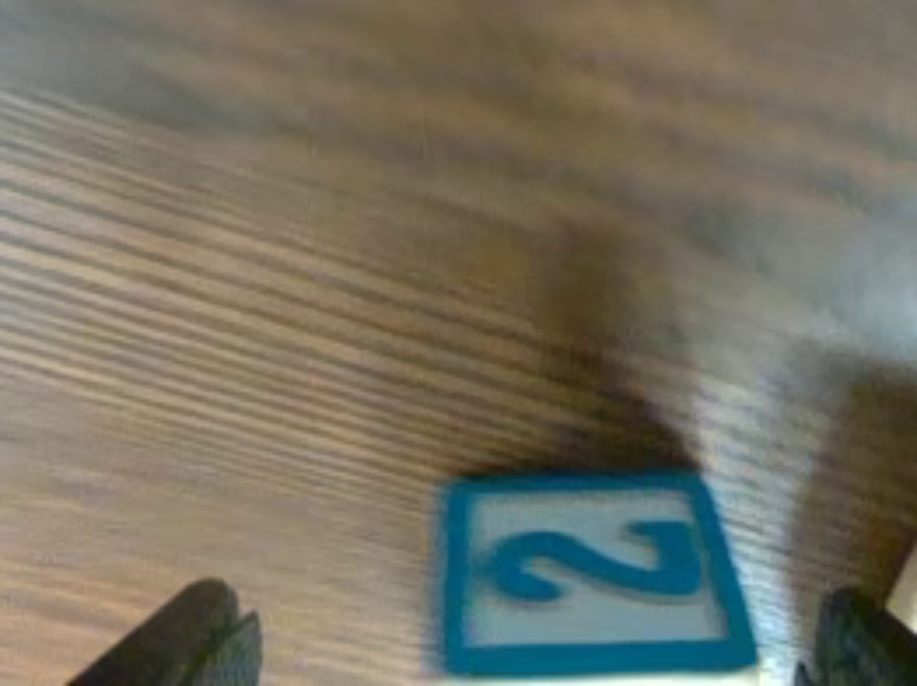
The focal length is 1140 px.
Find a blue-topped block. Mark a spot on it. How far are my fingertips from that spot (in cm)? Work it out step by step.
Where the fingertips would meet: pixel (519, 644), depth ≈ 9.5 cm
Blue-topped block: pixel (589, 586), depth ≈ 10.7 cm
Ahead = object depth - fingertip depth = 10.7 - 9.5 = 1.2 cm
Right of the fingertips ≈ 0.7 cm
Down from the fingertips ≈ -0.1 cm
Total distance = √(ahead² + right² + down²) = √(1.2² + 0.7² + (-0.1)²) = 1.4 cm
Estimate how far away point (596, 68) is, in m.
0.10
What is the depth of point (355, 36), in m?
0.10
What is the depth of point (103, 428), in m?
0.12
